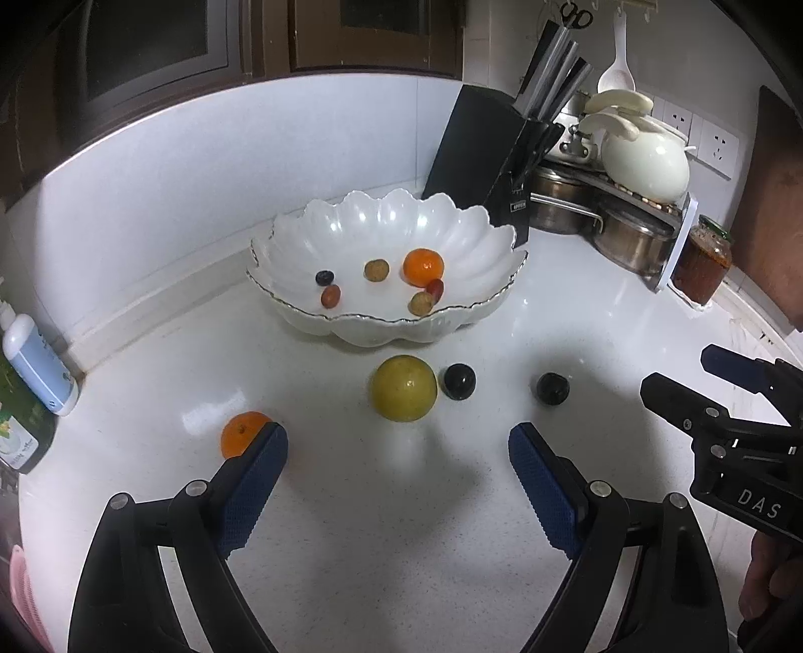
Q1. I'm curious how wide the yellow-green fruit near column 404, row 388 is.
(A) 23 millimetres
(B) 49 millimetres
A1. B

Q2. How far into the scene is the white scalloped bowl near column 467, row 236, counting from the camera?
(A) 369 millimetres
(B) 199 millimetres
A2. A

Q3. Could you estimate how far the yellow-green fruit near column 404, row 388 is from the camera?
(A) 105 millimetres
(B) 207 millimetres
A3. B

